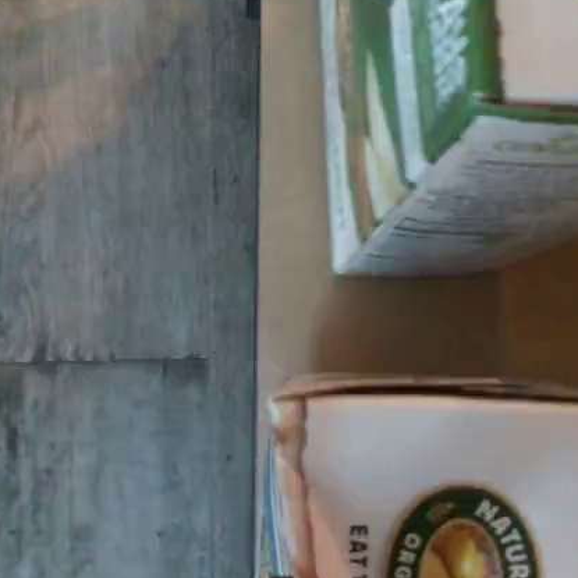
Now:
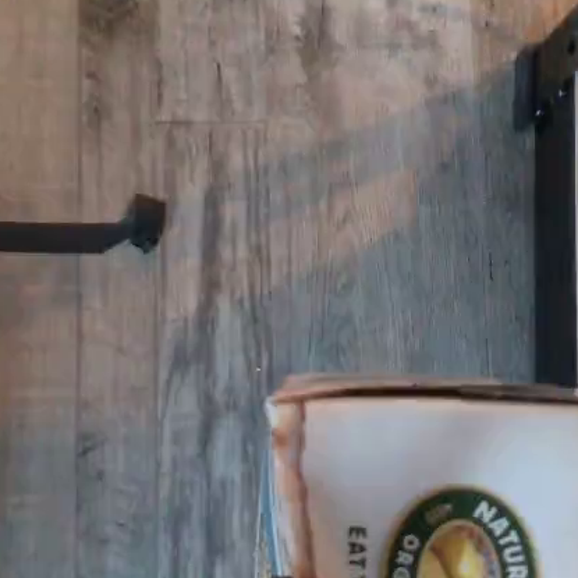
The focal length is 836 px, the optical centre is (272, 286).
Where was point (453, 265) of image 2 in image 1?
[168, 184]
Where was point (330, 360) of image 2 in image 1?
[8, 301]
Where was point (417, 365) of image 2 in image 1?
[118, 309]
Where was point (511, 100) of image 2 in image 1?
out of view
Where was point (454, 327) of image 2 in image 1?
[167, 262]
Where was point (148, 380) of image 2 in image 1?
out of view
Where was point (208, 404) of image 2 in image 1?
out of view
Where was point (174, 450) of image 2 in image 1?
out of view
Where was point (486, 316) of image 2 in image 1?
[208, 248]
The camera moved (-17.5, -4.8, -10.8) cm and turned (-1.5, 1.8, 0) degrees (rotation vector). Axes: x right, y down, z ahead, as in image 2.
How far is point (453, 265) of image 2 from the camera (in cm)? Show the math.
In image 1: (168, 184)
Lens distortion: small
Without the rotation = (168, 184) rotated by (1.5, -1.8, 0) degrees = (141, 161)
Parallax in x = 141 - 453 = -312 px
Pixels from centre = 141 - 272 = -131 px
Depth = (focal length * move right - pixels from centre * move ahead) / parallax = (836 * (-17.5) - (-131) * (-10.8)) / (-312) = (-14630 - 1414.8) / (-312) = -16044.8 / (-312) = 51.4 cm
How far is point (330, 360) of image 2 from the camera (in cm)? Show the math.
In image 1: (8, 301)
Lens distortion: small
Without the rotation = (8, 301) rotated by (1.5, -1.8, 0) degrees = (-21, 279)
Parallax in x = -21 - 330 = -351 px
Pixels from centre = -21 - 272 = -293 px
Depth = (focal length * move right - pixels from centre * move ahead) / parallax = (836 * (-17.5) - (-293) * (-10.8)) / (-351) = (-14630 - 3164.4) / (-351) = -17794.4 / (-351) = 50.7 cm
